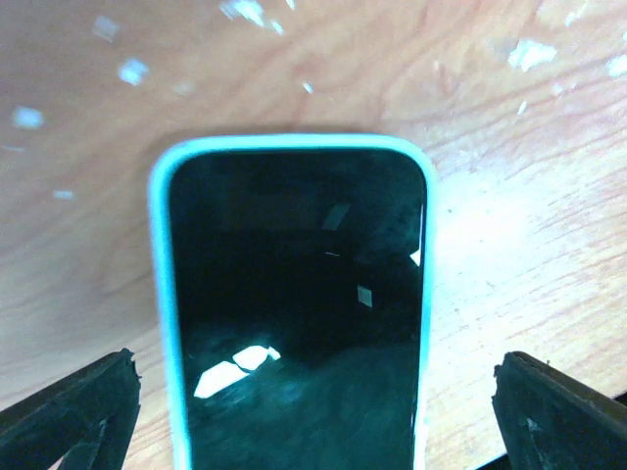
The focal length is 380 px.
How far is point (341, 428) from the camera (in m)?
0.125
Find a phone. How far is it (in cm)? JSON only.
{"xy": [292, 239], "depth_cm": 10.9}
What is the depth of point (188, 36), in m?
0.098
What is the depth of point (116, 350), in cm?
11.7
